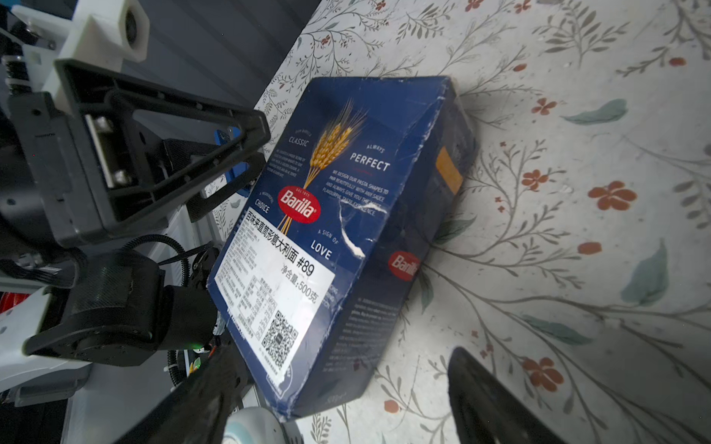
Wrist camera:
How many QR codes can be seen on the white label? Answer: One
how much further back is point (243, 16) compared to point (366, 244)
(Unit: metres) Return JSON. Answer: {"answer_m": 0.272}
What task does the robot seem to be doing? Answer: Handling a box of pasta
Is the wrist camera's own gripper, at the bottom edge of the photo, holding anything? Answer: No, its two dark, blurry fingers are apart and don't appear to be holding anything.
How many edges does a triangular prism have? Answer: A triangular prism has nine edges.
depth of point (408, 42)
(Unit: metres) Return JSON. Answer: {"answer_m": 0.268}
